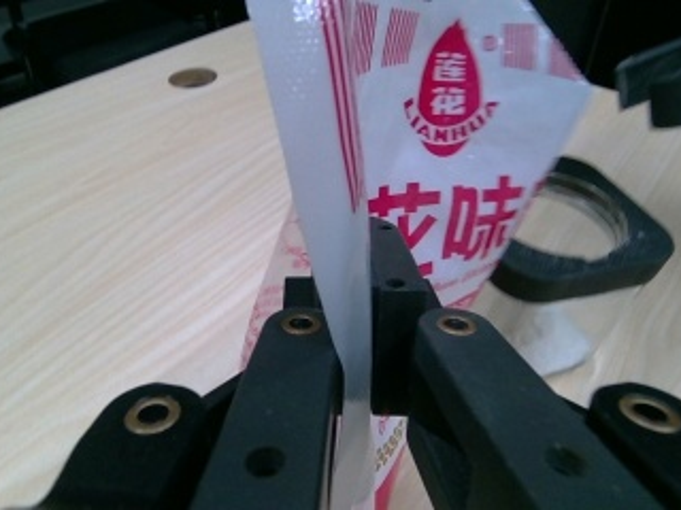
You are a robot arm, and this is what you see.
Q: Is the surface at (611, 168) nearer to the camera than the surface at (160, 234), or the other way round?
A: surface at (160, 234)
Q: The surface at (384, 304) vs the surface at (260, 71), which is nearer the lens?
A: surface at (384, 304)
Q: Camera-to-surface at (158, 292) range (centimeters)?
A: 26.5
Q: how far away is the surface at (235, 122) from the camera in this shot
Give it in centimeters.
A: 40.5
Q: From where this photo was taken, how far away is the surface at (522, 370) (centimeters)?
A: 6.5
